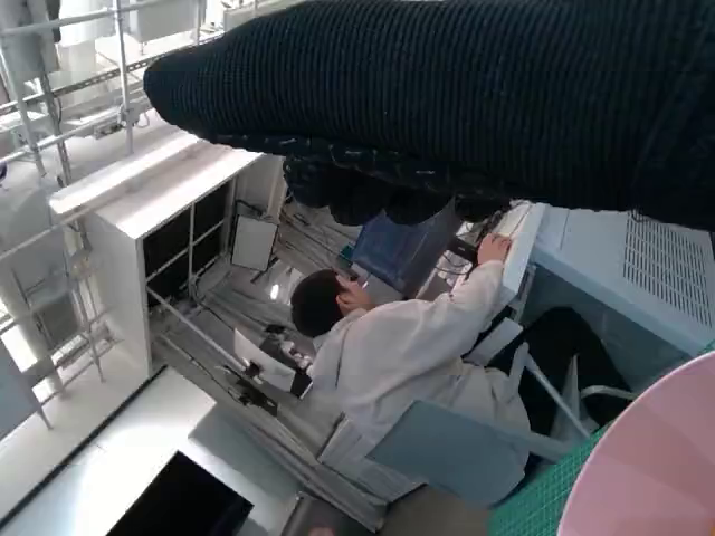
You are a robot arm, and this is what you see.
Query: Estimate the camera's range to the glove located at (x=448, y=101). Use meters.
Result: 0.07
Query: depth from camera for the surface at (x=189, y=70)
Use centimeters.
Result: 9
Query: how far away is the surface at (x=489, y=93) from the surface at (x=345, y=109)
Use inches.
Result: 1
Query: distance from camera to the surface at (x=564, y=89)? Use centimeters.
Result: 6
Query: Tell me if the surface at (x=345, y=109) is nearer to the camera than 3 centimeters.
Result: No
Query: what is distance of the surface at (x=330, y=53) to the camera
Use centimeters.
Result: 7
